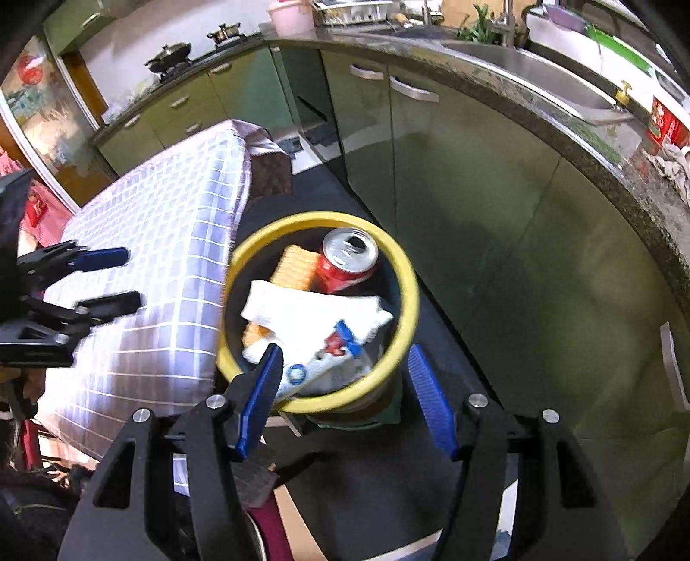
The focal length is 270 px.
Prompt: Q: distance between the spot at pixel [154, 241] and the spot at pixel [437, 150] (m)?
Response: About 0.501 m

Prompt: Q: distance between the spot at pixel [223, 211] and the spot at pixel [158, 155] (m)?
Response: About 0.285 m

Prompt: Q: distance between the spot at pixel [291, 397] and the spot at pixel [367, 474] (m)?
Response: About 0.680 m

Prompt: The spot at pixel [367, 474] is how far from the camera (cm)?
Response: About 68.2 cm

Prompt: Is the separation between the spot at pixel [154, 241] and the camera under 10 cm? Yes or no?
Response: No

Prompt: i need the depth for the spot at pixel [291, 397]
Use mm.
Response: About 227 mm

